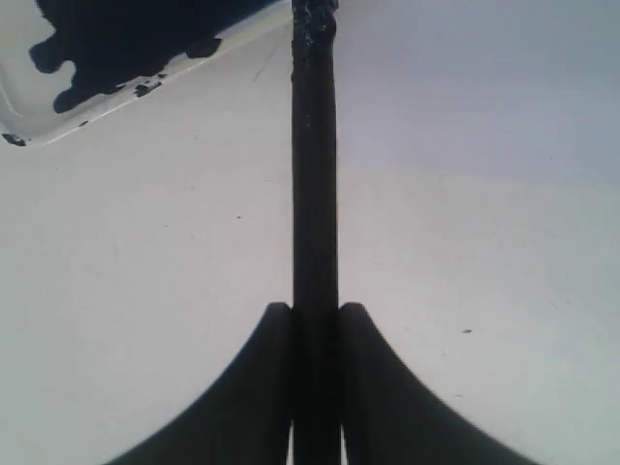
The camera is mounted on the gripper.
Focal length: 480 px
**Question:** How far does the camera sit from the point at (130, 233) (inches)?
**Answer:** 12.4 inches

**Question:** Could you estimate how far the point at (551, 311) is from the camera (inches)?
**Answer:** 11.1 inches

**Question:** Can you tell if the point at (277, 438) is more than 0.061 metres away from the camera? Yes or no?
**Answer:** Yes

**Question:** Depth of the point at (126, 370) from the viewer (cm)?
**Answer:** 32.5 centimetres

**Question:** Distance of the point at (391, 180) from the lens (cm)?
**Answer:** 28.8 centimetres

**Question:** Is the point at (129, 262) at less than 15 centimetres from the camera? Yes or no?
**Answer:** No

